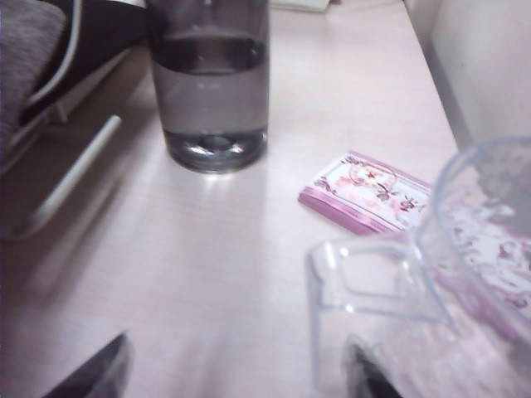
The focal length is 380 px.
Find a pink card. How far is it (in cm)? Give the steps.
Pixel: (365, 191)
Opposite edges: (319, 175), (418, 220)
Apparent size = sqrt((418 - 319)^2 + (220 - 175)^2) = 109 px
Real size ≈ 6.3 cm
Depth = focal length * real size / apparent size = 380 * 6.3 / 109 = 22.0 cm
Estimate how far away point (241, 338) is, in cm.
16.3
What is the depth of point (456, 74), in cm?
37.6
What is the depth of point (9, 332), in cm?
16.1
